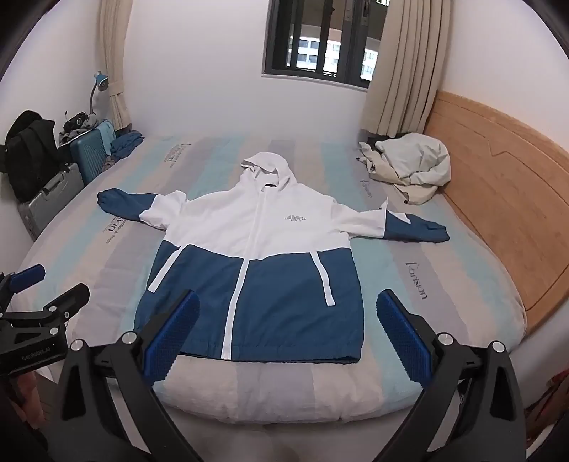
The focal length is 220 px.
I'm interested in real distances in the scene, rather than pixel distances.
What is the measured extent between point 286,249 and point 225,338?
0.911 ft

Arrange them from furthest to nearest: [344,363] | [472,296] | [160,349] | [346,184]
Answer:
[346,184]
[472,296]
[344,363]
[160,349]

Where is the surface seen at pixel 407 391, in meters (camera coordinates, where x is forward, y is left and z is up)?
(0.308, -0.239, -0.322)

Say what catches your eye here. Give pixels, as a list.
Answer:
- light wooden headboard [498,198]

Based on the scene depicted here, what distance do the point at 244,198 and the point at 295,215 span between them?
0.637 ft

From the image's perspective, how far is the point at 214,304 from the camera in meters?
0.419

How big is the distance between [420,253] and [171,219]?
772 millimetres

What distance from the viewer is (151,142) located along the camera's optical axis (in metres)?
1.092

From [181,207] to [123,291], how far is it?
12.54 inches

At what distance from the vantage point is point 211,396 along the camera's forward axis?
0.951 ft

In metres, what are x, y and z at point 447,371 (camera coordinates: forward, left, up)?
(0.048, -0.053, -0.046)

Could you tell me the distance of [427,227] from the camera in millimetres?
701

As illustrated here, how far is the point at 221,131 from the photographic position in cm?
118.3

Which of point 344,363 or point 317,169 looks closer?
point 344,363

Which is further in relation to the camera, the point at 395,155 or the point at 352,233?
the point at 395,155

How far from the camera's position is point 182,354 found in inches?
13.00

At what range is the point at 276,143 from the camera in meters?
1.158

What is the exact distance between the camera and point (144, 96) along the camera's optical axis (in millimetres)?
958
